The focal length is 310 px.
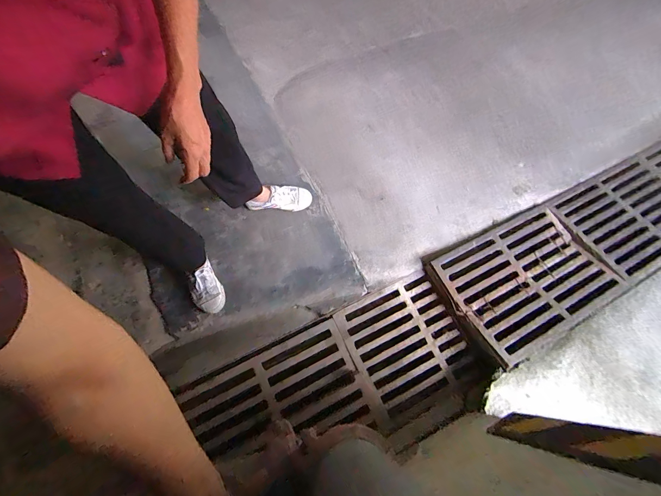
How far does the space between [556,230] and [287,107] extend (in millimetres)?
1132

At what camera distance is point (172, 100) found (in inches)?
16.94

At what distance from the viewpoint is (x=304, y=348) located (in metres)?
0.930

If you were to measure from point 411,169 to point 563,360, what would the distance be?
0.773 metres

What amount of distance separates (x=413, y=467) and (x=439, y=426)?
0.392 ft

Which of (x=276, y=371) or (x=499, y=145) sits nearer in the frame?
(x=276, y=371)

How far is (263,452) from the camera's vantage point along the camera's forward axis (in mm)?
783

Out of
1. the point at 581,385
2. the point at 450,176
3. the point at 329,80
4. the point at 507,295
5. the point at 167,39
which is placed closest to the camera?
the point at 167,39

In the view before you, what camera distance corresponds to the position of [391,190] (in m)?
1.153

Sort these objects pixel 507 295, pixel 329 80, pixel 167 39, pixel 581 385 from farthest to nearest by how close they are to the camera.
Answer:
pixel 329 80, pixel 507 295, pixel 581 385, pixel 167 39

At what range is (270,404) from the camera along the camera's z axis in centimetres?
84.3

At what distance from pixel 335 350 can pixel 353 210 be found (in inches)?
18.47

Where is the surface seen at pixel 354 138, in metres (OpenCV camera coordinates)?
(0.095, -0.439, 1.268)

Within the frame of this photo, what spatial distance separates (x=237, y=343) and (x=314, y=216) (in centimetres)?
47.8

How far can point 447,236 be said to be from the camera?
107.1cm

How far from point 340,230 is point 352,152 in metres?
0.363

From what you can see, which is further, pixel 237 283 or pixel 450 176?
pixel 450 176

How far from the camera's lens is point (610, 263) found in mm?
1014

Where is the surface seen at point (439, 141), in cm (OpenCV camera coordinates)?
(44.5, -43.7, 128.6)

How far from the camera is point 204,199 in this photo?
1.124 metres

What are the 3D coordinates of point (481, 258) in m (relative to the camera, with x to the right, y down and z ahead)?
(0.489, 0.034, 1.020)

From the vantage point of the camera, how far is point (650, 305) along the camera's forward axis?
3.129ft

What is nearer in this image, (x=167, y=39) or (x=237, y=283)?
(x=167, y=39)
